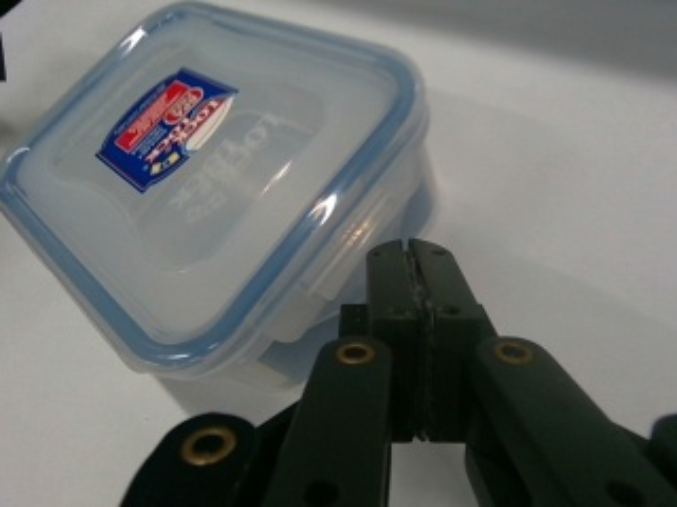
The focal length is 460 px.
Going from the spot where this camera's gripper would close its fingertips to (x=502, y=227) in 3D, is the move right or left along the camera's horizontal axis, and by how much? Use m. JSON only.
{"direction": "right", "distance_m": 0.034}

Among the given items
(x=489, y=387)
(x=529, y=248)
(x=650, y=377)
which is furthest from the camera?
(x=529, y=248)

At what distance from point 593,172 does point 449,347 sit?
0.094 metres

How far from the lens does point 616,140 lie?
0.136 metres

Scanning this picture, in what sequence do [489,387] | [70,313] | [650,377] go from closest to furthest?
[489,387] < [650,377] < [70,313]

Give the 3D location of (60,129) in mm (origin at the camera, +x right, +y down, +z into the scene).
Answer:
(-89, -40, 153)

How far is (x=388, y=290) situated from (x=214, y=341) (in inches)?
1.56

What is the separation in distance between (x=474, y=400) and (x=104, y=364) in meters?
0.147

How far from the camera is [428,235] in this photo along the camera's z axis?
0.146 m

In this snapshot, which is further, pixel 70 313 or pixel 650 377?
pixel 70 313

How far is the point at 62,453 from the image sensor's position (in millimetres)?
159

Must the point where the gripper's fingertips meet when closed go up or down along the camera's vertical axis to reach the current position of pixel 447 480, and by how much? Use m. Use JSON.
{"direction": "down", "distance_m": 0.050}

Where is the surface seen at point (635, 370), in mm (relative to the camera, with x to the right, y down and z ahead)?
(72, 28, 106)

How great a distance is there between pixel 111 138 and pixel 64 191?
0.80 inches

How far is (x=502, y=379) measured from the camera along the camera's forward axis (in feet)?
0.201

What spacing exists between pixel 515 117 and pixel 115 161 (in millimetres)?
127

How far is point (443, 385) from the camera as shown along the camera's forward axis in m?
0.073

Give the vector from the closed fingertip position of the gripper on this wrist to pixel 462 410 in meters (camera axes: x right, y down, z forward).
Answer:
(0.004, 0.019, -0.039)

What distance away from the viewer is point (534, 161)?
0.471 feet

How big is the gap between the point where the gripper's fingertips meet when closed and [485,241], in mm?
40

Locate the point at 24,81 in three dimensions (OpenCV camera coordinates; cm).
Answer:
(-20.2, -11.2, 30.8)

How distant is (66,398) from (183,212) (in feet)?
0.329

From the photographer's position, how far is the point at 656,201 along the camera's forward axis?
12.3 cm

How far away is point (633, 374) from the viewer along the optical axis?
0.106m

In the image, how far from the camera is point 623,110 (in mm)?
140

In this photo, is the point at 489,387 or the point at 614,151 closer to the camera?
the point at 489,387

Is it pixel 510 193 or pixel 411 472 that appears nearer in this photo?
pixel 411 472
